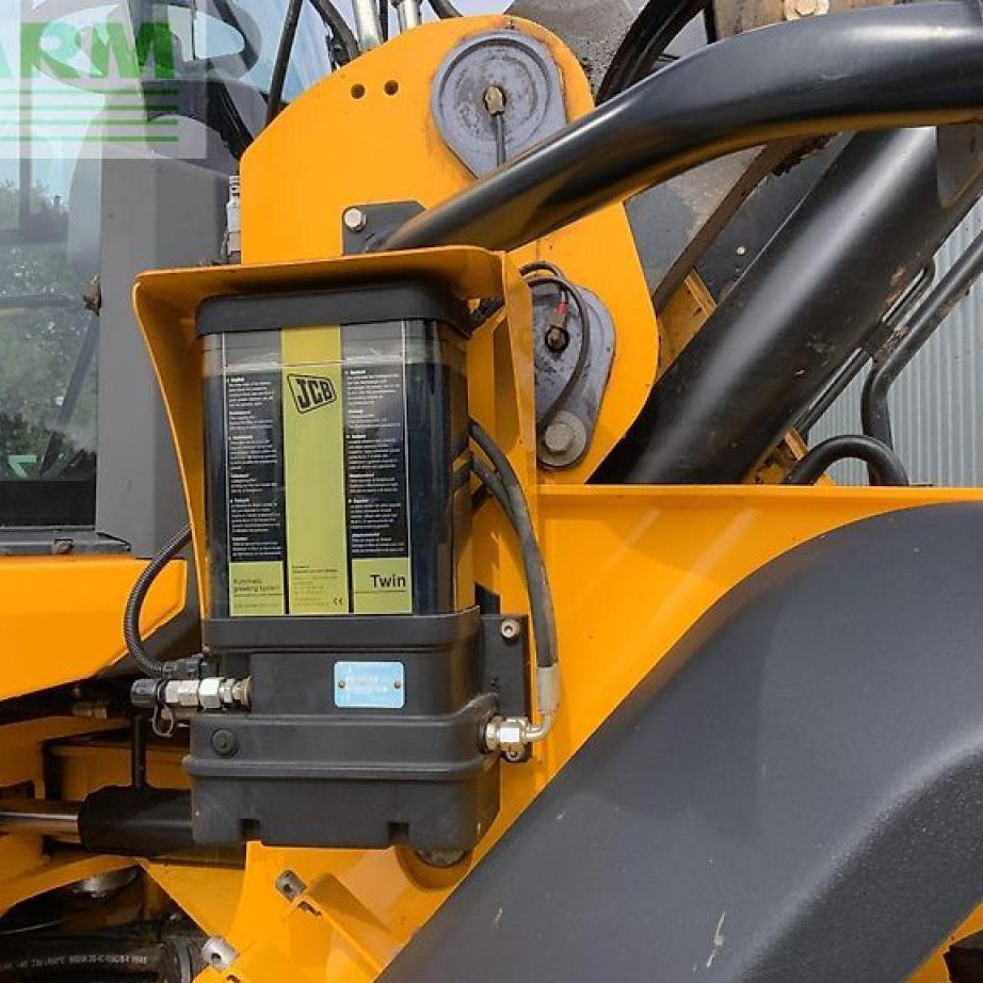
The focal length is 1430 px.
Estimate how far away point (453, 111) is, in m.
1.249
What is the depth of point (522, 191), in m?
0.995
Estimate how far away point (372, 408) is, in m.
1.011
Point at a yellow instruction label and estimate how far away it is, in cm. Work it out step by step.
Pixel: (316, 471)
Edge pixels: (310, 329), (318, 613)
Size in the image = sqrt((318 - 310)^2 + (613 - 329)^2) = 284 px
Real size ≈ 20.2 cm
Distance = focal length * real size / size in the image = 1430 * 20.2 / 284 = 101.7 cm
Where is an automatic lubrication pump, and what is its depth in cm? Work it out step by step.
Pixel: (351, 580)
Edge pixels: (339, 290), (364, 847)
Size in the image = sqrt((364 - 339)^2 + (847 - 290)^2) = 558 px
Real size ≈ 39.9 cm
Distance = focal length * real size / size in the image = 1430 * 39.9 / 558 = 102.3 cm
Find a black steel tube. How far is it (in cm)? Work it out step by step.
Pixel: (795, 315)
Edge pixels: (648, 481), (935, 134)
Size in the image = sqrt((935 - 648)^2 + (481 - 134)^2) = 450 px
Real size ≈ 39.2 cm
Distance = focal length * real size / size in the image = 1430 * 39.2 / 450 = 124.6 cm
